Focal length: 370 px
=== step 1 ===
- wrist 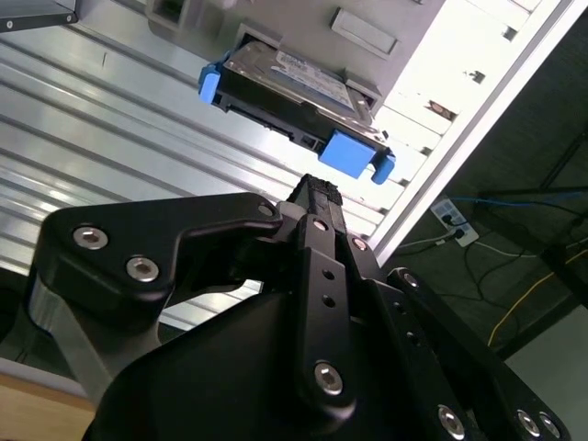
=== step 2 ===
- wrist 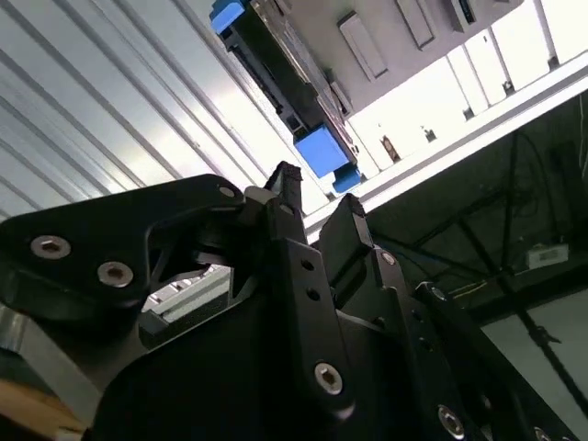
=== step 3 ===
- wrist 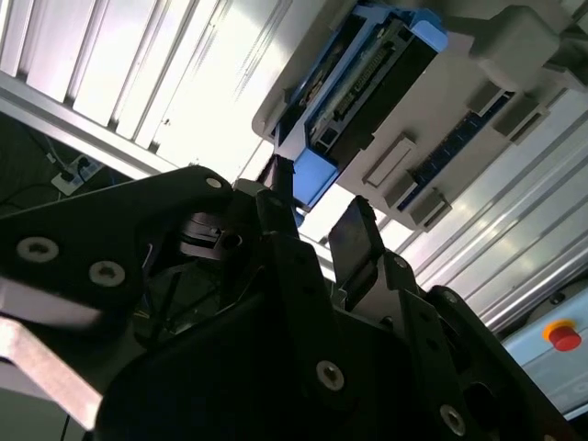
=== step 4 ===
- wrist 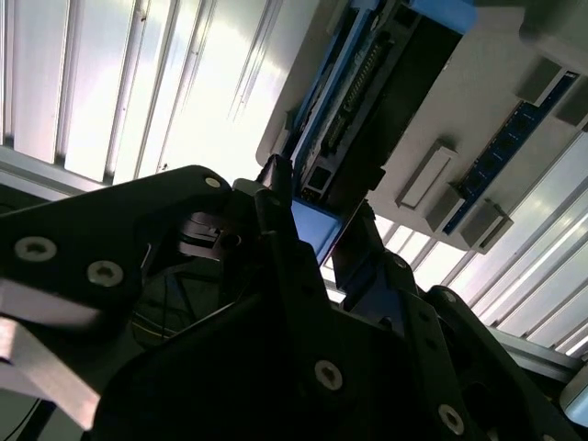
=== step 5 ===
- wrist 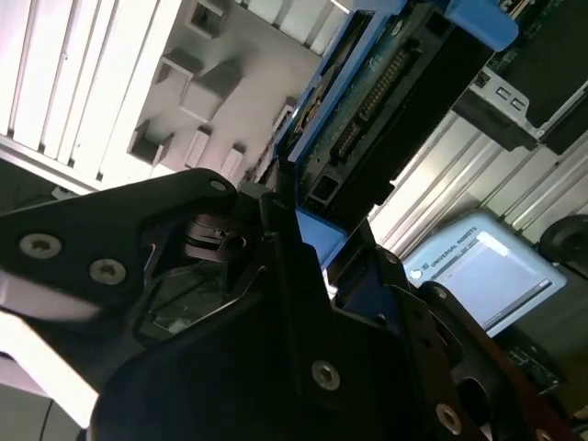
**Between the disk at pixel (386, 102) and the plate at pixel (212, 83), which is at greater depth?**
The plate

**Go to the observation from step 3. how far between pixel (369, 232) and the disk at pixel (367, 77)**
3.0 inches

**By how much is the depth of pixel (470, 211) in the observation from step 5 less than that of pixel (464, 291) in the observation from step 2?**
40.8 inches

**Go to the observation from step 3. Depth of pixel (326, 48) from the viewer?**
10.7 inches

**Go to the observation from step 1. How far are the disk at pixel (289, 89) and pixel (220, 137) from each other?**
7.1 inches

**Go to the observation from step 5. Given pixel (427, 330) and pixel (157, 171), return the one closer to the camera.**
Pixel (427, 330)

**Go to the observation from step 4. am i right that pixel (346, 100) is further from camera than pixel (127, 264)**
Yep

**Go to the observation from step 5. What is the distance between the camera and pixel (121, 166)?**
19.3 inches

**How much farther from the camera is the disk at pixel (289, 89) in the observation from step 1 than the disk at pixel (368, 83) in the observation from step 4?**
3.6 inches

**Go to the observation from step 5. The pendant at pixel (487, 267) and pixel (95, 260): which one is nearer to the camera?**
Pixel (95, 260)

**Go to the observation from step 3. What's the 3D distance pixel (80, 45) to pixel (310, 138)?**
9.4 inches

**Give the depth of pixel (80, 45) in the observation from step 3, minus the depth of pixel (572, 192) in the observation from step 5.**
-8.0 inches

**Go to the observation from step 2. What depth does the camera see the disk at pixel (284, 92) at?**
7.4 inches

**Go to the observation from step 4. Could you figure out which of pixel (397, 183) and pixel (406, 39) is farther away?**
Pixel (397, 183)

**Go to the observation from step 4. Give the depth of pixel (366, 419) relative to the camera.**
2.7 inches

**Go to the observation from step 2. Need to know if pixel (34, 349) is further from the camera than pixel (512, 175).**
Nope

